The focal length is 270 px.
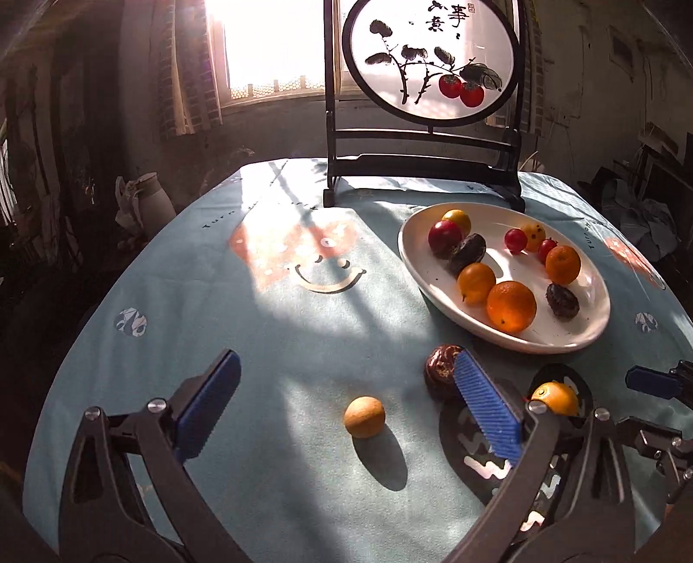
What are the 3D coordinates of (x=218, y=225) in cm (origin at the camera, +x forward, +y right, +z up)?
(33.6, -17.7, 6.8)

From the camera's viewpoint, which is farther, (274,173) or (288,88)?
(288,88)

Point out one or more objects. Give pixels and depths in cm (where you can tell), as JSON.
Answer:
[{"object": "round painted screen", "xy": [433, 61], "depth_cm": 31.7}, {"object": "white plate", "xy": [433, 286]}, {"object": "tan fruit", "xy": [364, 417], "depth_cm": 14.0}, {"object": "tablecloth", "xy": [260, 325], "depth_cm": 21.6}]

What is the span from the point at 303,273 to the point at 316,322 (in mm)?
67

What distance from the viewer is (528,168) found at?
3.043 feet

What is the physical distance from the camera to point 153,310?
219mm

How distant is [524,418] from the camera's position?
61 millimetres

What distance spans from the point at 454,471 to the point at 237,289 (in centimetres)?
24.0

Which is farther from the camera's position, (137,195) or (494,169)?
(137,195)

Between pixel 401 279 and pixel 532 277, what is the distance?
0.162 metres

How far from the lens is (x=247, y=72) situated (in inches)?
31.48

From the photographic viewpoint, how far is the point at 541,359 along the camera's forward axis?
177mm

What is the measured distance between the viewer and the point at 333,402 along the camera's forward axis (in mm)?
166

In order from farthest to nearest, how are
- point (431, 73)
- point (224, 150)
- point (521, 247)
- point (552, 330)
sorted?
point (224, 150), point (431, 73), point (521, 247), point (552, 330)

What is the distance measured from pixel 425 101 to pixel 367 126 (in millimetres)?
644

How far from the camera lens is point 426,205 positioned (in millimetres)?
399

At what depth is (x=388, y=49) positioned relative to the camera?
32.1 centimetres

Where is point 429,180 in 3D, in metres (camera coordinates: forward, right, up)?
(0.508, 0.170, 0.195)
